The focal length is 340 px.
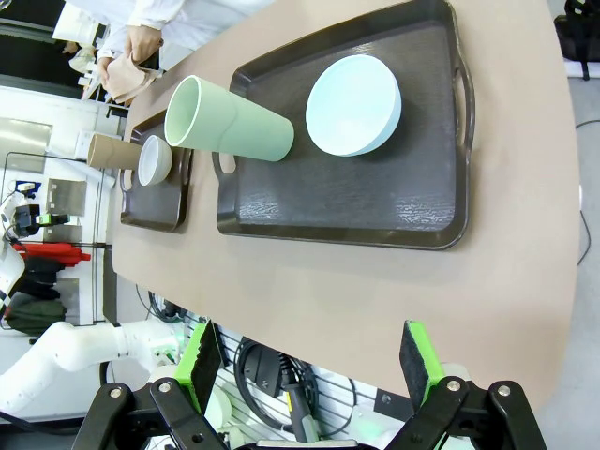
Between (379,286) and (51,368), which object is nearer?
(379,286)

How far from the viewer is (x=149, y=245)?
2.617ft

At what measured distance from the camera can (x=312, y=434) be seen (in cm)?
56.6

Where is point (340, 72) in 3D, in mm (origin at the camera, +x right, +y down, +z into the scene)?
(44, -178, 350)

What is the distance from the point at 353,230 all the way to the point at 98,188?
4112 mm

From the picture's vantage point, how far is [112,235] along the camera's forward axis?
377.3 cm

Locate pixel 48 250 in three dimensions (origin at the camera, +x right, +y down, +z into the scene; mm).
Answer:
(-2844, 203, 3094)

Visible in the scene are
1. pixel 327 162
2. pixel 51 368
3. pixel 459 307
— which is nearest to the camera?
pixel 459 307

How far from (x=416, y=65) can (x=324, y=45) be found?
149 millimetres

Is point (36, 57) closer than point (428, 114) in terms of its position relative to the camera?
No

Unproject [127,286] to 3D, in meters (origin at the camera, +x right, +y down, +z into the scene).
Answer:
(-1.875, 0.579, 3.323)

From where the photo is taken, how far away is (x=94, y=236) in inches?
143.46

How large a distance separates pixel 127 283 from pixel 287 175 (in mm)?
3463

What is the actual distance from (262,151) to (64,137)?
393.8 cm

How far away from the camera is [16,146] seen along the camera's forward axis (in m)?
2.732

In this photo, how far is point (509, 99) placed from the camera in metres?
0.277

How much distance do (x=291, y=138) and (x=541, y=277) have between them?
0.358 m

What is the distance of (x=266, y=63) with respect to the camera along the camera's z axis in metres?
0.501

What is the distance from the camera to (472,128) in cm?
27.5

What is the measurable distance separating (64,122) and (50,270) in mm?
1710

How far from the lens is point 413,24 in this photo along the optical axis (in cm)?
34.4

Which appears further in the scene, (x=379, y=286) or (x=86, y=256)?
(x=86, y=256)

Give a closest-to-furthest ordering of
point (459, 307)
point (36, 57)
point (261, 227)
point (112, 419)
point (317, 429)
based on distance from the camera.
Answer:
point (112, 419)
point (459, 307)
point (261, 227)
point (317, 429)
point (36, 57)
